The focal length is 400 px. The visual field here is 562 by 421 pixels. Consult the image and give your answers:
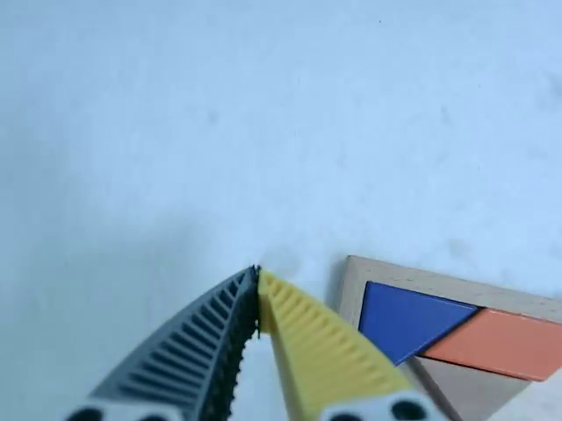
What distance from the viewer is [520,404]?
0.163 meters

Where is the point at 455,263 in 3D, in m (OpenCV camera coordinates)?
(0.080, 0.023, 0.182)

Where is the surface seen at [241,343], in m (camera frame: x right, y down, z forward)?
(-0.010, 0.035, 0.105)

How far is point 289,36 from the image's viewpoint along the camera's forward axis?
0.219m

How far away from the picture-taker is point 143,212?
0.187 metres

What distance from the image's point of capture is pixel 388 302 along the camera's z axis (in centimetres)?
16.8

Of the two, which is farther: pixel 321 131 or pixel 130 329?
pixel 321 131

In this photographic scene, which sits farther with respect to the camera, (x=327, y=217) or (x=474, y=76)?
(x=474, y=76)

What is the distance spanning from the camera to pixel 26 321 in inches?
6.73

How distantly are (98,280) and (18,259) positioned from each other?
0.127 ft

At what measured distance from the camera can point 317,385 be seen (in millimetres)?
82

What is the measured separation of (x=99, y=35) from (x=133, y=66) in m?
0.029

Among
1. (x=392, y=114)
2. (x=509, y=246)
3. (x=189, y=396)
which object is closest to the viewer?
(x=189, y=396)

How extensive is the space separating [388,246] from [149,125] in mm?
132

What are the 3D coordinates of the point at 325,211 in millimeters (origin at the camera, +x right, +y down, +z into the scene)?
(21, 0, 189)

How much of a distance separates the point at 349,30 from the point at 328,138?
68 mm

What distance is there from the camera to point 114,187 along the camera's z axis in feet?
0.625

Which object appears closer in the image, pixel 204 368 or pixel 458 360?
pixel 204 368

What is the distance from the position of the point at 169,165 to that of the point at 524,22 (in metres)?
0.214

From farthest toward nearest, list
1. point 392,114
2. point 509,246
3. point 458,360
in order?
point 392,114 → point 509,246 → point 458,360

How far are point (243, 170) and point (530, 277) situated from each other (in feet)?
0.465

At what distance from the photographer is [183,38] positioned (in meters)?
0.218

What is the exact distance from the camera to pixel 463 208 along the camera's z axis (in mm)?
190
